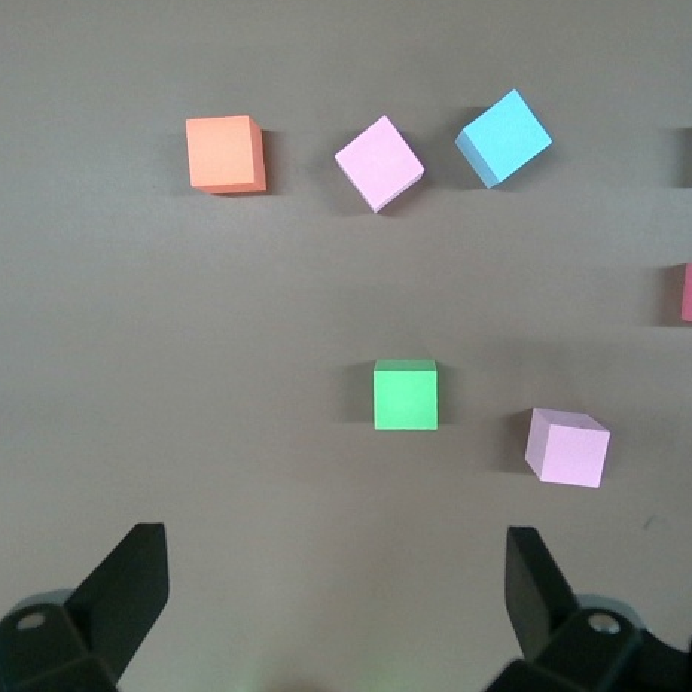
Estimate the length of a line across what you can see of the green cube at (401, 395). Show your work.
Actual size ~ 6.1 cm
Edges: (374, 395), (436, 395)
Size in the image = 436 - 374 = 62 px
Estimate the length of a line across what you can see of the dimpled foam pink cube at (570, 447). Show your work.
Actual size ~ 8.1 cm
Edges: (526, 442), (605, 452)
Size in the image = sqrt((605 - 526)**2 + (452 - 442)**2) = 80 px
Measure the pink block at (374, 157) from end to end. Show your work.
Actual size ~ 6.4 cm
Edges: (359, 136), (401, 192)
Size in the image = sqrt((401 - 359)**2 + (192 - 136)**2) = 70 px
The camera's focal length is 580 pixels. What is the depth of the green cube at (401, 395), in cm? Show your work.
Distance from the camera = focal length * actual size / size in the image = 580 * 6.1 / 62 = 57.1 cm
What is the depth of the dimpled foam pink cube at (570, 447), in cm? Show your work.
Distance from the camera = focal length * actual size / size in the image = 580 * 8.1 / 80 = 58.7 cm
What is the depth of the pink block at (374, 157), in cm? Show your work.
Distance from the camera = focal length * actual size / size in the image = 580 * 6.4 / 70 = 53.0 cm
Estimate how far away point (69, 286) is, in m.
0.62
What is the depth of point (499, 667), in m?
0.68
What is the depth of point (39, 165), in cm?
59.9
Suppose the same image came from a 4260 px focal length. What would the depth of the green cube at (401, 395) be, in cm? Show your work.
Distance from the camera = focal length * actual size / size in the image = 4260 * 6.1 / 62 = 419.1 cm
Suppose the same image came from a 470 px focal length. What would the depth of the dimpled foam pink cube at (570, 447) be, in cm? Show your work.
Distance from the camera = focal length * actual size / size in the image = 470 * 8.1 / 80 = 47.6 cm
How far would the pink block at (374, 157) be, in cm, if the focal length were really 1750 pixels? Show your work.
Distance from the camera = focal length * actual size / size in the image = 1750 * 6.4 / 70 = 160.0 cm
